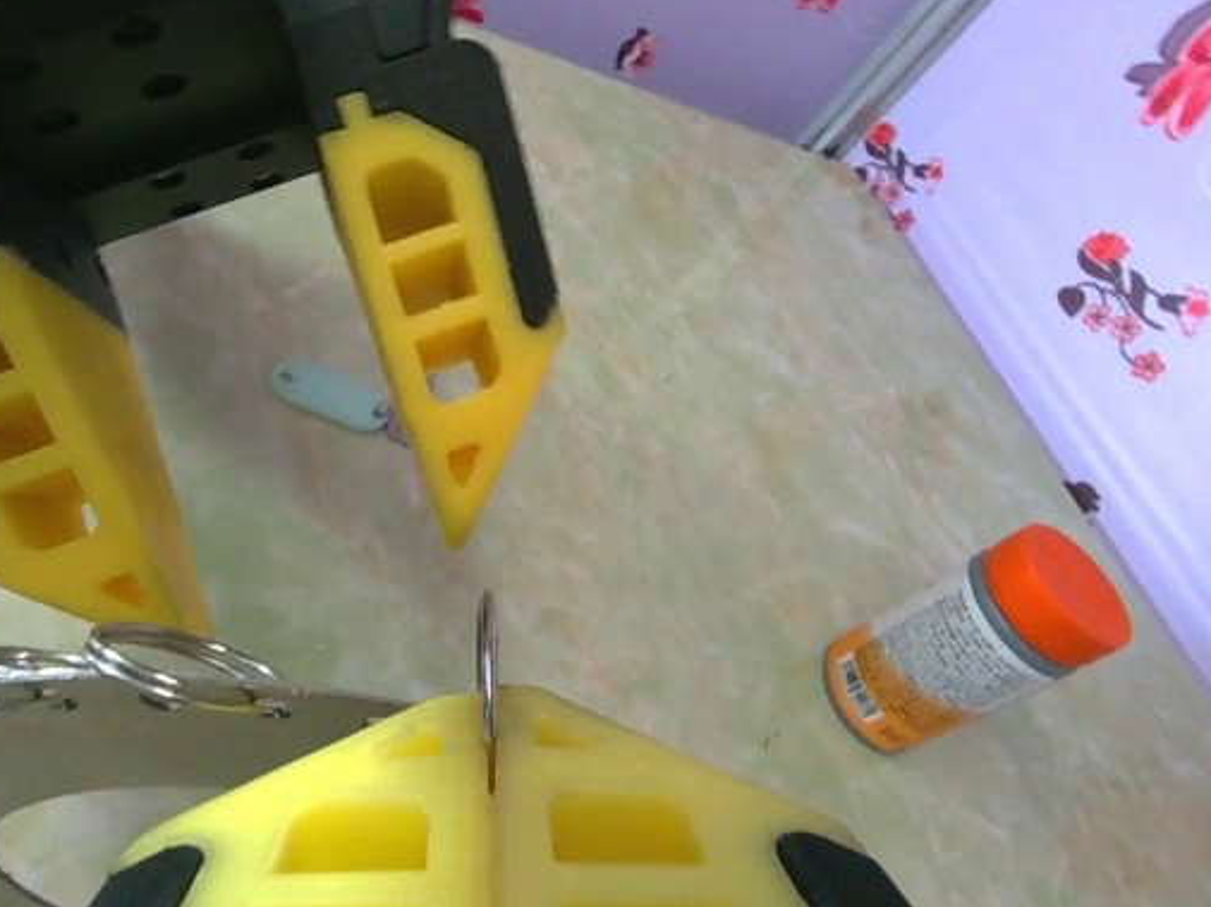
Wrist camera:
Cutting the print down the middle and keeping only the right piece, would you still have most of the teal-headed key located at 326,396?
No
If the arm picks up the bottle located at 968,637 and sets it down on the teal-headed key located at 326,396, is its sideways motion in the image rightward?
No
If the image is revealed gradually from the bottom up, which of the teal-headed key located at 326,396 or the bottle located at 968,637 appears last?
The teal-headed key
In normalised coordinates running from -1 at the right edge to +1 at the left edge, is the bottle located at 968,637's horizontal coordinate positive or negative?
Negative
